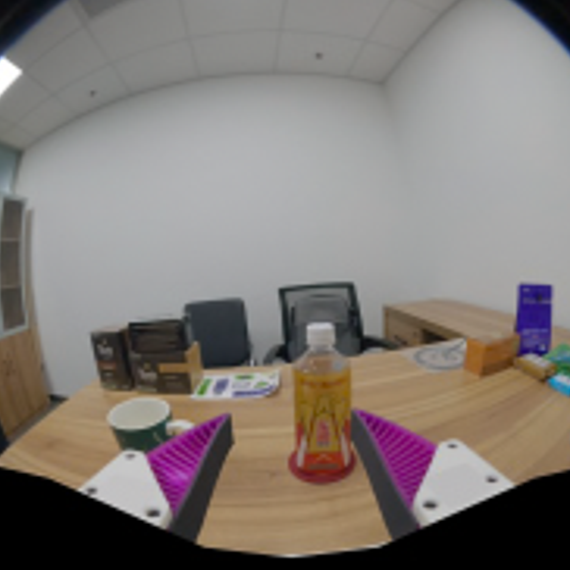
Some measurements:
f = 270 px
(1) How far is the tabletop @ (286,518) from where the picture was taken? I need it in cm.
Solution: Approximately 20.4 centimetres.
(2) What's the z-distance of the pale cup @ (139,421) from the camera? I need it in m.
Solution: It's 0.303 metres away.
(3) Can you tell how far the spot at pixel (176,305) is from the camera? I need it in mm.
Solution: Close to 1702 millimetres.
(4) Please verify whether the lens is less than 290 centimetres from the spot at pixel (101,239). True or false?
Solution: true
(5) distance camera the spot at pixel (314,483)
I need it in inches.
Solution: Roughly 10.2 inches.
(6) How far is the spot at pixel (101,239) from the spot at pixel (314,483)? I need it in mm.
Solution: Approximately 1970 millimetres.
